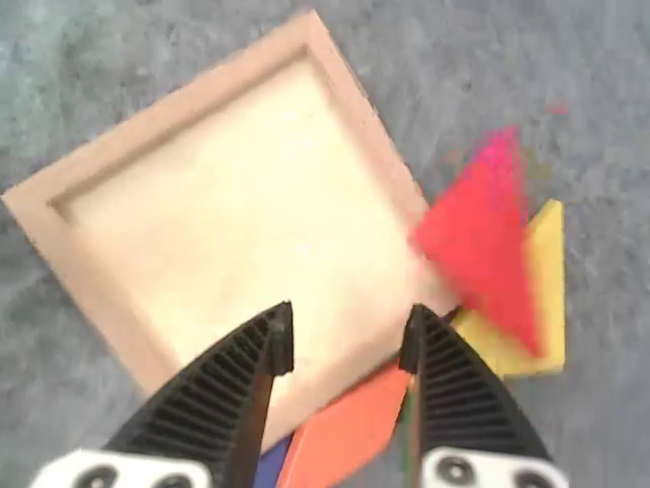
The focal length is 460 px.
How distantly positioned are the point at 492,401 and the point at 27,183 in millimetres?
162

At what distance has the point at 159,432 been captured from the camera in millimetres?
81

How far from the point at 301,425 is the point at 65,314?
0.318 feet

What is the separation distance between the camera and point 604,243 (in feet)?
0.680

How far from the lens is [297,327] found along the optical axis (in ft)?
0.599

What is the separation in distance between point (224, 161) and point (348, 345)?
0.286 ft

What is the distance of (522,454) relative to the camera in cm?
7.8

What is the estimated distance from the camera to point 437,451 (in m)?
0.076

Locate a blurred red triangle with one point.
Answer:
[482,239]

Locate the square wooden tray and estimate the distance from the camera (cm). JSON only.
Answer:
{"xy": [184, 102], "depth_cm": 17.0}

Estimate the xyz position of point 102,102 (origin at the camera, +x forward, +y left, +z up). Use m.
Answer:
(0.169, 0.079, 0.050)

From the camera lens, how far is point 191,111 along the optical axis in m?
0.171

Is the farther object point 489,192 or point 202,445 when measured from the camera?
point 489,192

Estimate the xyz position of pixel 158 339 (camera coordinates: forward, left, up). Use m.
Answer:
(0.172, 0.060, -0.037)

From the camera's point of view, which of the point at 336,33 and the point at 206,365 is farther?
the point at 336,33

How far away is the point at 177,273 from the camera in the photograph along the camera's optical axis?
0.174m

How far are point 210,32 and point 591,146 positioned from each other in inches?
6.57

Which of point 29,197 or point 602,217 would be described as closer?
point 29,197

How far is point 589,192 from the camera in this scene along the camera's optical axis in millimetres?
204
